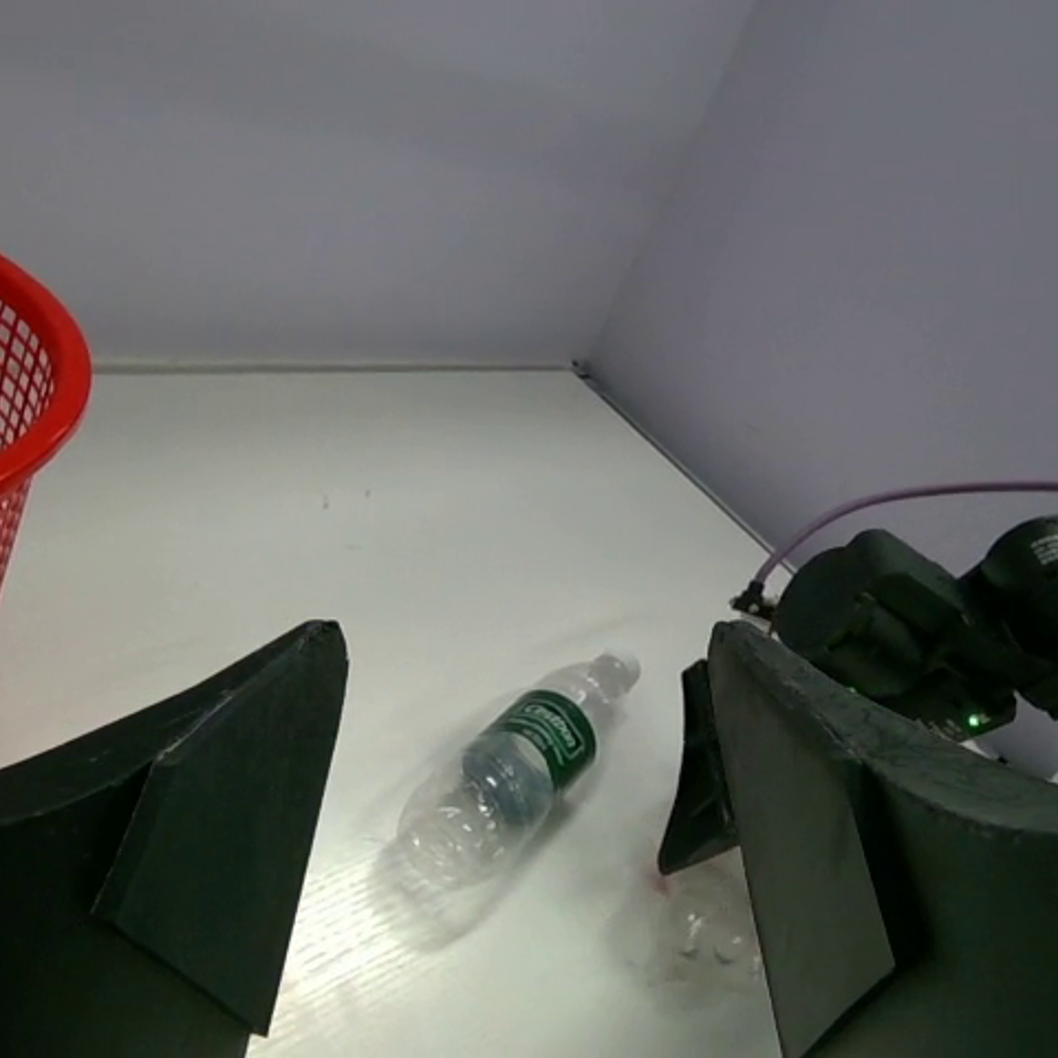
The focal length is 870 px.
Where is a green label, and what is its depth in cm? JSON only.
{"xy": [543, 717], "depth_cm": 51.5}
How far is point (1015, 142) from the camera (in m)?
0.764
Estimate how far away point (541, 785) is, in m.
0.486
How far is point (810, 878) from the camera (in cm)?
9.4
